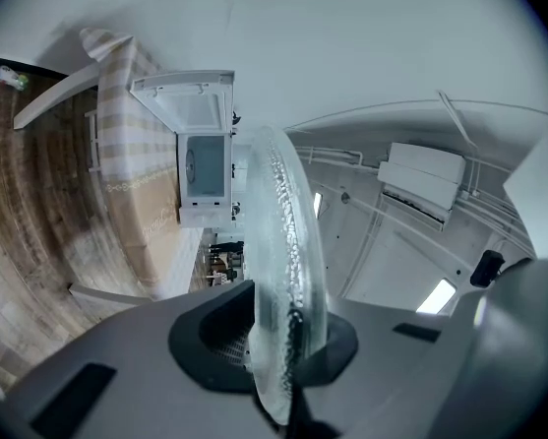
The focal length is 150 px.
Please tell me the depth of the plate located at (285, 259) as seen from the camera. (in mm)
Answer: ~82 mm
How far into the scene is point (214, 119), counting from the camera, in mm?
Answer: ~421 mm
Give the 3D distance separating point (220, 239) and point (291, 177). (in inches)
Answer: ~242.8 in
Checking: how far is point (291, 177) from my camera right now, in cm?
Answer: ~8.8 cm
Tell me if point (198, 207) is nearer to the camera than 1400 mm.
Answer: yep
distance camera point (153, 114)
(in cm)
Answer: ~30.5 cm
